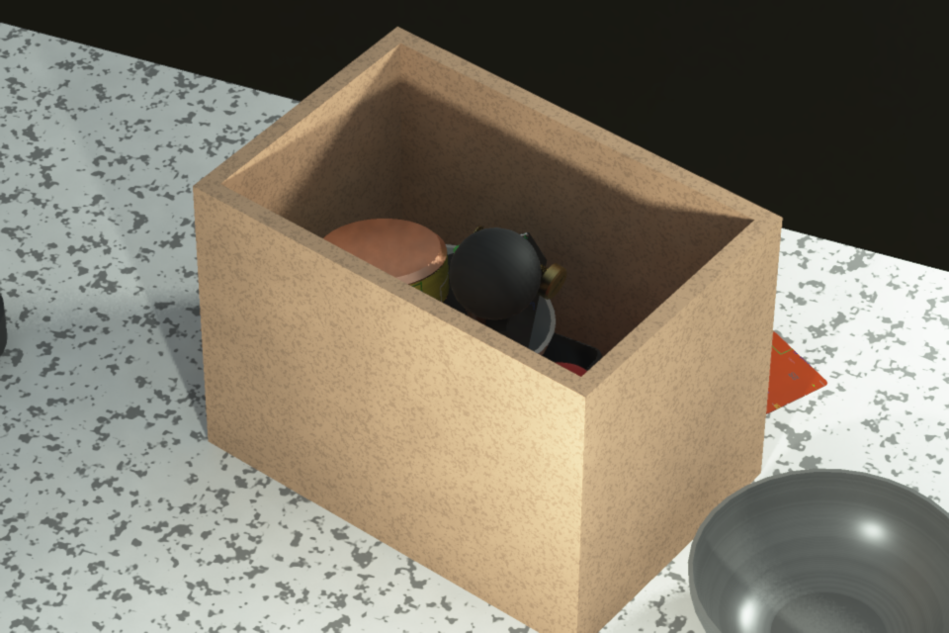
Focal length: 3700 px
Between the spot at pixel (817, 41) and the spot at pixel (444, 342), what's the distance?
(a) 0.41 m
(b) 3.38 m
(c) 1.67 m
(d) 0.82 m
d
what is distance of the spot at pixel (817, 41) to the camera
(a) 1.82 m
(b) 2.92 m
b
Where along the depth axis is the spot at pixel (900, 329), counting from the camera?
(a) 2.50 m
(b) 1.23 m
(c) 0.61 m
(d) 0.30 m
a
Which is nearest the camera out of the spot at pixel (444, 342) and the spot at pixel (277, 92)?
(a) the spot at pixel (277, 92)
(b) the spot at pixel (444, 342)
b
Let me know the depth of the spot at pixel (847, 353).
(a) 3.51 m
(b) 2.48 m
b
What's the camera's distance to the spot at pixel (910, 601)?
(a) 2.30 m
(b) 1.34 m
a
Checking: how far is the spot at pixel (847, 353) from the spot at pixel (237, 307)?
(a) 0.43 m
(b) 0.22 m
a
